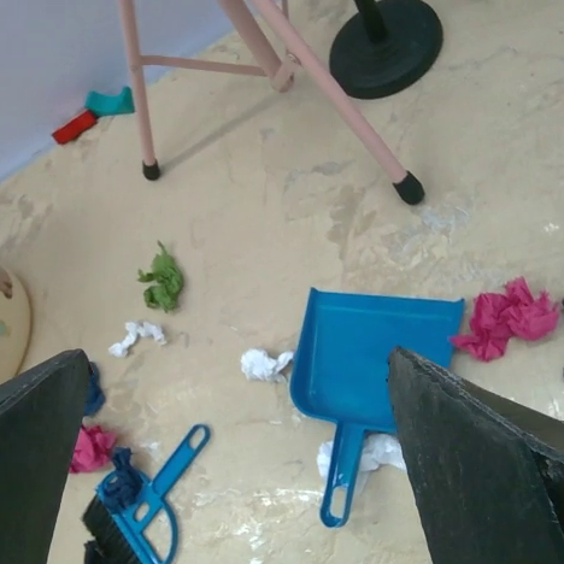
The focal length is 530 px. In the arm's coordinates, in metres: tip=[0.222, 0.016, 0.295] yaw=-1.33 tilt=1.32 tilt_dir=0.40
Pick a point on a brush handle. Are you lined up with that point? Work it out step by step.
Brush handle: at (195, 440)
Spot straight below the gripper: (438, 487)
Gap right in the image ≈ -0.205 m
Gap up in the image ≈ 0.051 m
Image right, in the arm's axes = (cos(yaw), sin(yaw)) = (cos(-1.33), sin(-1.33)) = (0.238, -0.971)
Image up, in the arm's axes = (-sin(yaw), cos(yaw)) = (0.971, 0.238)
Move = gap right × image right + gap up × image up = -0.205 × (0.238, -0.971) + 0.051 × (0.971, 0.238) = (0.001, 0.211) m
Goal = tip + move = (0.222, 0.016) + (0.001, 0.211) = (0.223, 0.227) m
Distance to move = √(0.001² + 0.211²) = 0.211 m
Lined up (within 0.02 m)? 0.211 ≥ 0.02, so no
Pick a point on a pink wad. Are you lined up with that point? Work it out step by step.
Pink wad: at (511, 313)
Spot straight below the gripper: (438, 487)
Gap right in the image ≈ 0.072 m
Gap up in the image ≈ 0.107 m
Image right, in the arm's axes = (cos(yaw), sin(yaw)) = (cos(-1.33), sin(-1.33)) = (0.238, -0.971)
Image up, in the arm's axes = (-sin(yaw), cos(yaw)) = (0.971, 0.238)
Move = gap right × image right + gap up × image up = 0.072 × (0.238, -0.971) + 0.107 × (0.971, 0.238) = (0.121, -0.044) m
Goal = tip + move = (0.222, 0.016) + (0.121, -0.044) = (0.343, -0.028) m
Distance to move = √(0.121² + (-0.044)²) = 0.129 m
Lined up (within 0.02 m)? 0.129 ≥ 0.02, so no
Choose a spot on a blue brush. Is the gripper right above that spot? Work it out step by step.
Blue brush: at (121, 515)
Spot straight below the gripper: (438, 487)
Gap right in the image ≈ -0.286 m
Gap up in the image ≈ -0.010 m
Image right, in the arm's axes = (cos(yaw), sin(yaw)) = (cos(-1.33), sin(-1.33)) = (0.238, -0.971)
Image up, in the arm's axes = (-sin(yaw), cos(yaw)) = (0.971, 0.238)
Move = gap right × image right + gap up × image up = -0.286 × (0.238, -0.971) + (-0.010) × (0.971, 0.238) = (-0.078, 0.275) m
Goal = tip + move = (0.222, 0.016) + (-0.078, 0.275) = (0.144, 0.291) m
Distance to move = √((-0.078)² + 0.275²) = 0.286 m
Lined up (within 0.02 m)? 0.286 ≥ 0.02, so no
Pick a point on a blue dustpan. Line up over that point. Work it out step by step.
Blue dustpan: at (358, 325)
Spot straight below the gripper: (438, 487)
Gap right in the image ≈ -0.042 m
Gap up in the image ≈ 0.128 m
Image right, in the arm's axes = (cos(yaw), sin(yaw)) = (cos(-1.33), sin(-1.33)) = (0.238, -0.971)
Image up, in the arm's axes = (-sin(yaw), cos(yaw)) = (0.971, 0.238)
Move = gap right × image right + gap up × image up = -0.042 × (0.238, -0.971) + 0.128 × (0.971, 0.238) = (0.114, 0.071) m
Goal = tip + move = (0.222, 0.016) + (0.114, 0.071) = (0.336, 0.087) m
Distance to move = √(0.114² + 0.071²) = 0.134 m
Lined up to begin with (within 0.02 m)? 0.134 ≥ 0.02, so no
